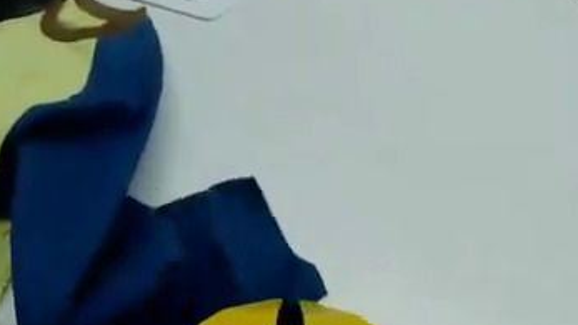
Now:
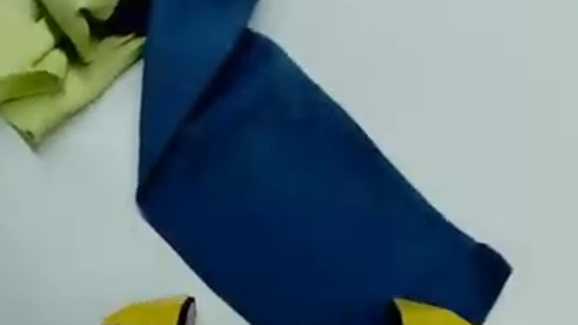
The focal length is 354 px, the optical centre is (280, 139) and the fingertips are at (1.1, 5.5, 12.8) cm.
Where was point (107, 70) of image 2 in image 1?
[0, 270]
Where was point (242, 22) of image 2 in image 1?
[125, 180]
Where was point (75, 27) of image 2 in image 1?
out of view
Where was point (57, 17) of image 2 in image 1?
out of view
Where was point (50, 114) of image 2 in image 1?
out of view
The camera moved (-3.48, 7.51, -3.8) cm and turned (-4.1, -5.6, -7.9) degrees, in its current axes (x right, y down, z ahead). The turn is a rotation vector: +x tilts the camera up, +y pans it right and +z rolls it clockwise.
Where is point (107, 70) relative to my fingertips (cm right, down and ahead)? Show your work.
Match in image 1: (0, 270)
Lens distortion: too large to triangulate
Depth ≈ 18.1 cm
Right of the camera ≈ -9.8 cm
Down from the camera ≈ -3.9 cm
From the fingertips = (right, down, depth) − fingertips = (-9.8, -3.9, 18.1) − (1.1, 5.5, 12.8) = (-10.9, -9.4, 5.3) cm
Between the fingers? no
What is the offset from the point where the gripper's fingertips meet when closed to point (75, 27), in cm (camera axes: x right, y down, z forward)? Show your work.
Match in image 1: out of view, so can't triangulate
Depth ≈ 17.0 cm
Right of the camera ≈ -11.7 cm
Down from the camera ≈ -6.4 cm
From the fingertips = (right, down, depth) − fingertips = (-11.7, -6.4, 17.0) − (1.1, 5.5, 12.8) = (-12.8, -11.9, 4.2) cm
Between the fingers? no
